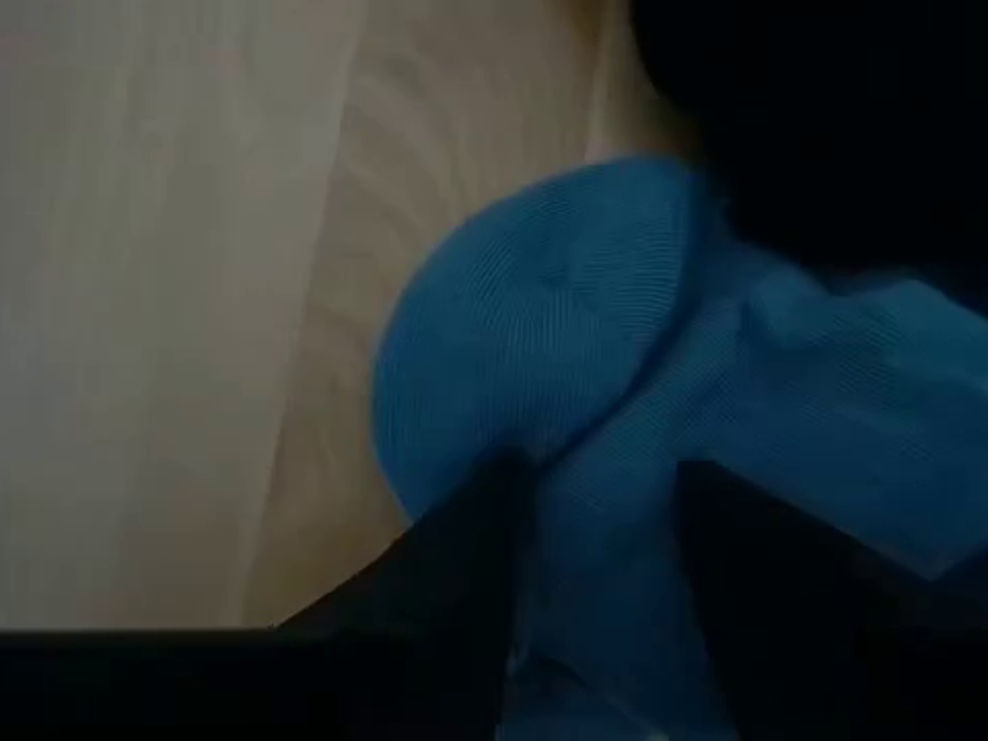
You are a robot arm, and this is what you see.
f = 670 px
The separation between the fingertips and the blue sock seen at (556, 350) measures 30 millimeters.
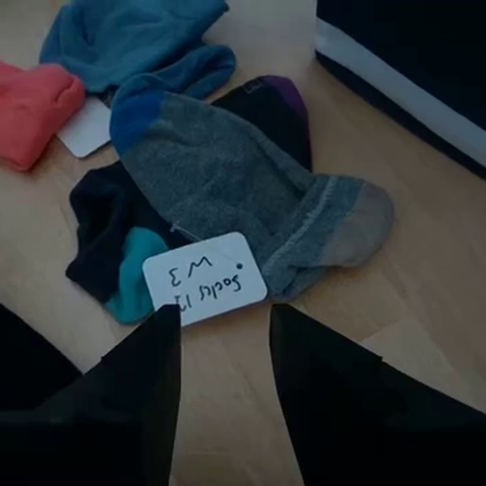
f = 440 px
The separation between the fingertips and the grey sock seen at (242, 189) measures 122 millimeters.
